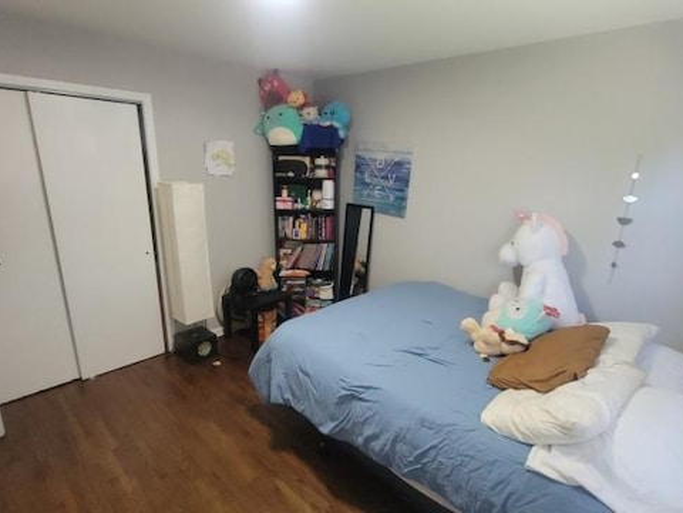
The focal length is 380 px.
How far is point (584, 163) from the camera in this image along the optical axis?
205 centimetres

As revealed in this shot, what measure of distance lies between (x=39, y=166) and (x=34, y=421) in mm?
1510

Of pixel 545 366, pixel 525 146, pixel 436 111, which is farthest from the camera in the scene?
pixel 436 111

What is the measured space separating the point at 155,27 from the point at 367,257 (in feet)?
7.19

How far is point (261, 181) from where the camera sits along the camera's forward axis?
11.0 ft

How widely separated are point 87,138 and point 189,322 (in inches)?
55.5

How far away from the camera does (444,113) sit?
2.65 meters

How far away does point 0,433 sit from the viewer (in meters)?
2.18

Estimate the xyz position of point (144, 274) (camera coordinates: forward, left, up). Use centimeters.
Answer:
(290, 146, -13)

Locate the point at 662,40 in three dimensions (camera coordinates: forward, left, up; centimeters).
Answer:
(172, -155, 104)

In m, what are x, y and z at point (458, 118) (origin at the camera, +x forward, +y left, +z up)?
(2.59, -0.83, 0.96)

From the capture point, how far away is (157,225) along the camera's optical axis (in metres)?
2.89

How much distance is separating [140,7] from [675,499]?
2.87m

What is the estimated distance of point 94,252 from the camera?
104 inches

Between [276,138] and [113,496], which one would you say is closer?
[113,496]

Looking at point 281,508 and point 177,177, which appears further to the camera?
point 177,177

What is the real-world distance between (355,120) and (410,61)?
0.72 meters

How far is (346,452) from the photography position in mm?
2011

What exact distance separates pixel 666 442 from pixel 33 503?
255cm

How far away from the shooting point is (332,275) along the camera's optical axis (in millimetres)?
3610

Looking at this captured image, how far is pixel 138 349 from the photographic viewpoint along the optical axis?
9.76 ft

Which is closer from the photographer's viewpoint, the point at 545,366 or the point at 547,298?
the point at 545,366

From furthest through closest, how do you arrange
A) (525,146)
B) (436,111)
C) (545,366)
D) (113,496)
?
(436,111)
(525,146)
(113,496)
(545,366)
